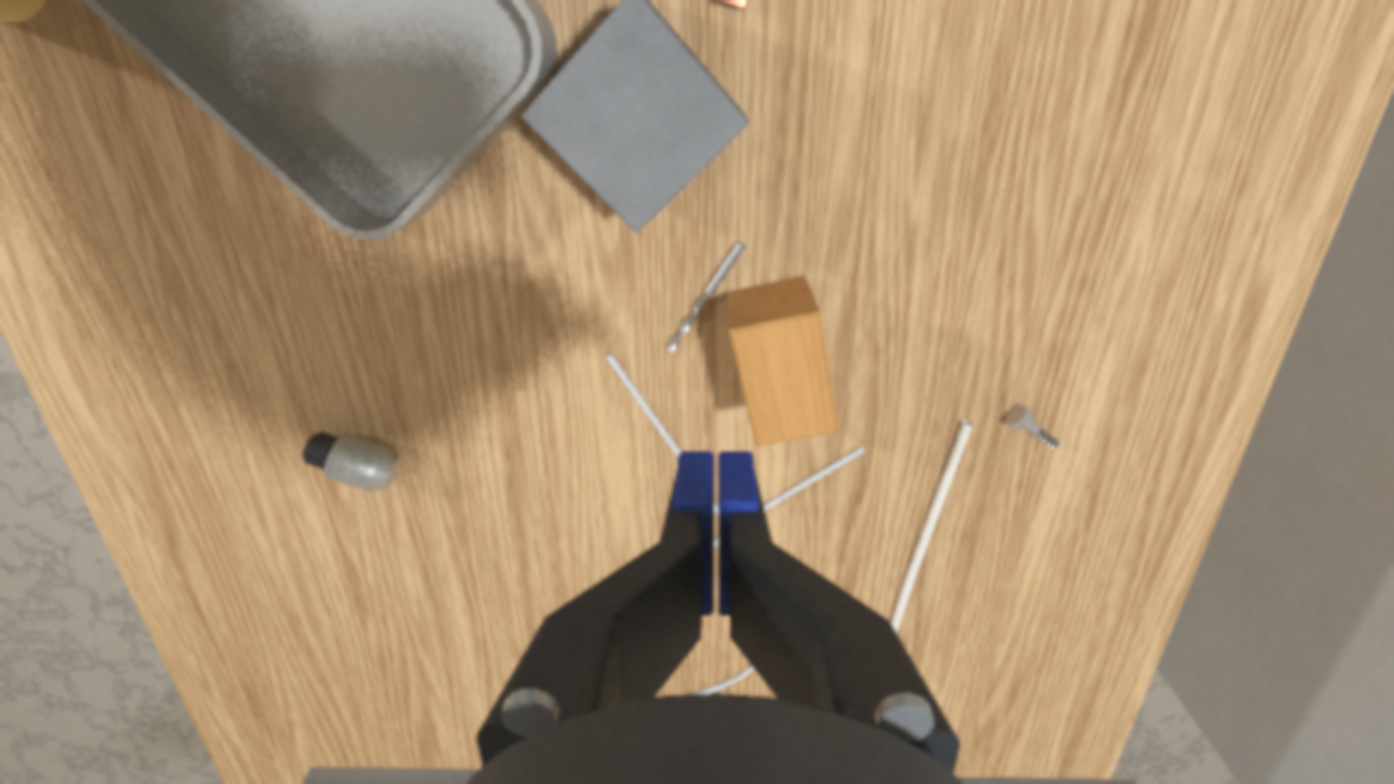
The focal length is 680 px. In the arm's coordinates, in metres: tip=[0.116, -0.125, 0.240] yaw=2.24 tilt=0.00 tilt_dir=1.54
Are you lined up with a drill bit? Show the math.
Drill bit: pixel (708, 292)
Going straight down, the gripper lands at: (714, 241)
Gap right in the image ≈ -0.002 m
Gap up in the image ≈ -0.022 m
Image right, in the arm's axes = (cos(yaw), sin(yaw)) = (cos(2.24), sin(2.24)) = (-0.620, 0.784)
Image up, in the arm's axes = (-sin(yaw), cos(yaw)) = (-0.784, -0.620)
Move = gap right × image right + gap up × image up = -0.002 × (-0.620, 0.784) + (-0.022) × (-0.784, -0.620) = (0.018, 0.012) m
Target = tip + move = (0.116, -0.125) + (0.018, 0.012) = (0.134, -0.113) m
Length of the move = √(0.018² + 0.012²) = 0.022 m
Lined up (within 0.02 m)? 0.022 ≥ 0.02, so no
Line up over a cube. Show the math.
Cube: pixel (637, 112)
Going straight down, the gripper lands at: (714, 241)
Gap right in the image ≈ -0.026 m
Gap up in the image ≈ 0.059 m
Image right, in the arm's axes = (cos(yaw), sin(yaw)) = (cos(2.24), sin(2.24)) = (-0.620, 0.784)
Image up, in the arm's axes = (-sin(yaw), cos(yaw)) = (-0.784, -0.620)
Move = gap right × image right + gap up × image up = -0.026 × (-0.620, 0.784) + 0.059 × (-0.784, -0.620) = (-0.030, -0.057) m
Target = tip + move = (0.116, -0.125) + (-0.030, -0.057) = (0.086, -0.182) m
Length of the move = √((-0.030)² + (-0.057)²) = 0.064 m
Already lined up (within 0.02 m)? 0.064 ≥ 0.02, so no
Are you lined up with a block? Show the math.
Block: pixel (783, 360)
Going straight down, the gripper lands at: (714, 241)
Gap right in the image ≈ 0.028 m
Gap up in the image ≈ -0.036 m
Image right, in the arm's axes = (cos(yaw), sin(yaw)) = (cos(2.24), sin(2.24)) = (-0.620, 0.784)
Image up, in the arm's axes = (-sin(yaw), cos(yaw)) = (-0.784, -0.620)
Move = gap right × image right + gap up × image up = 0.028 × (-0.620, 0.784) + (-0.036) × (-0.784, -0.620) = (0.011, 0.044) m
Target = tip + move = (0.116, -0.125) + (0.011, 0.044) = (0.127, -0.081) m
Length of the move = √(0.011² + 0.044²) = 0.045 m
Lined up (within 0.02 m)? 0.045 ≥ 0.02, so no
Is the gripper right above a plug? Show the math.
Plug: pixel (351, 460)
Going straight down, the gripper lands at: (714, 241)
Gap right in the image ≈ -0.180 m
Gap up in the image ≈ -0.102 m
Image right, in the arm's axes = (cos(yaw), sin(yaw)) = (cos(2.24), sin(2.24)) = (-0.620, 0.784)
Image up, in the arm's axes = (-sin(yaw), cos(yaw)) = (-0.784, -0.620)
Move = gap right × image right + gap up × image up = -0.180 × (-0.620, 0.784) + (-0.102) × (-0.784, -0.620) = (0.192, -0.078) m
Target = tip + move = (0.116, -0.125) + (0.192, -0.078) = (0.308, -0.203) m
Length of the move = √(0.192² + (-0.078)²) = 0.207 m
Lined up (within 0.02 m)? 0.207 ≥ 0.02, so no
